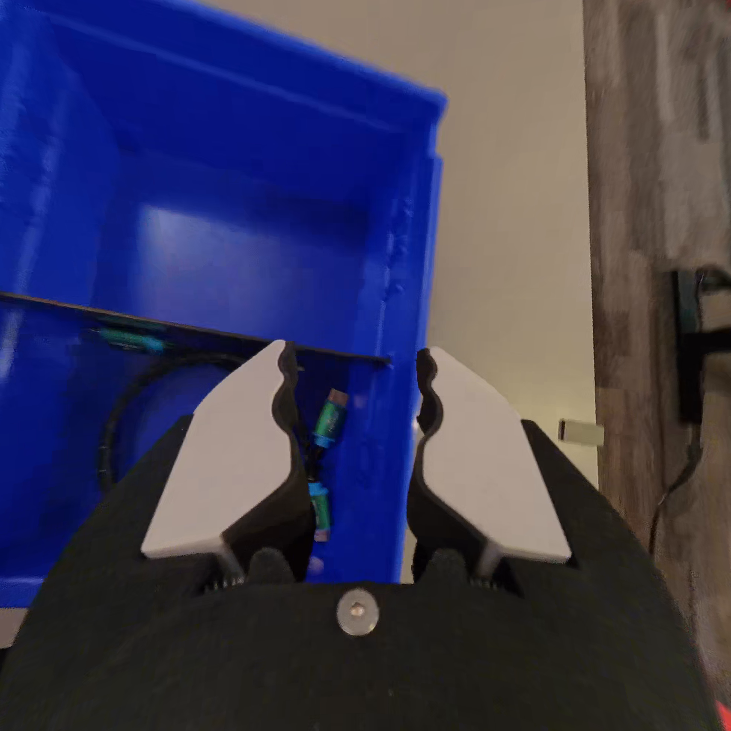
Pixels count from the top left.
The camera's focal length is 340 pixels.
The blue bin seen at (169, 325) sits 174 mm from the camera.
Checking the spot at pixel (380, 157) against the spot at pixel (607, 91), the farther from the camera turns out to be the spot at pixel (607, 91).
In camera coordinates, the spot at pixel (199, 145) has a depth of 236 mm.
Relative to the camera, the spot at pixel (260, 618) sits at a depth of 47 mm.
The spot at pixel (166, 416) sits 229 mm from the camera.
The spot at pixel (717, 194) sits 1442 mm from the camera.
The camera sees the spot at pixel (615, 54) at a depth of 1362 mm.
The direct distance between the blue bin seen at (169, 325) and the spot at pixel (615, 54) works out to 1952 mm.
